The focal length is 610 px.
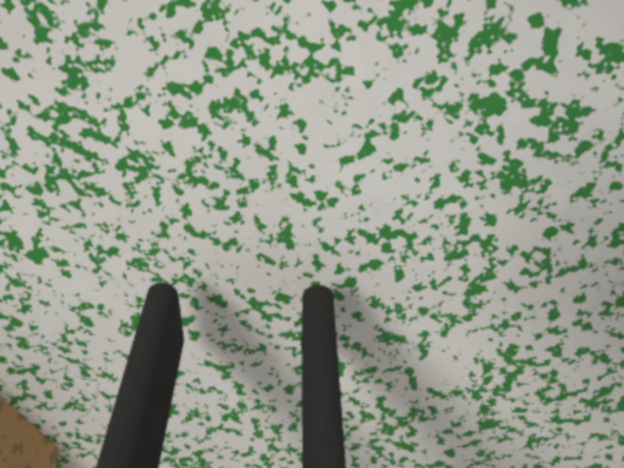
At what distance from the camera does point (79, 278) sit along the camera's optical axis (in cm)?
13.5

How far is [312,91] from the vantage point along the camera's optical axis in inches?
4.22

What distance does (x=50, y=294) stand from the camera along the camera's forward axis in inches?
5.45

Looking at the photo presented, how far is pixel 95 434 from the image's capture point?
0.555 ft

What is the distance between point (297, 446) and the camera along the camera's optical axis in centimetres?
16.9

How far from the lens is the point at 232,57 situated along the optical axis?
104mm

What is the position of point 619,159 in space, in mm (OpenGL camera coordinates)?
(56, 14, -114)

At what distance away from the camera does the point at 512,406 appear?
0.513 ft

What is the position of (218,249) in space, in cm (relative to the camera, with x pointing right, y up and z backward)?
(-2.0, -0.3, -12.9)

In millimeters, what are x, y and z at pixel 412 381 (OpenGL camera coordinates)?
(24, -36, -152)

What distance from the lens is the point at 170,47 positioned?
0.103 meters

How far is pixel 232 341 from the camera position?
146mm
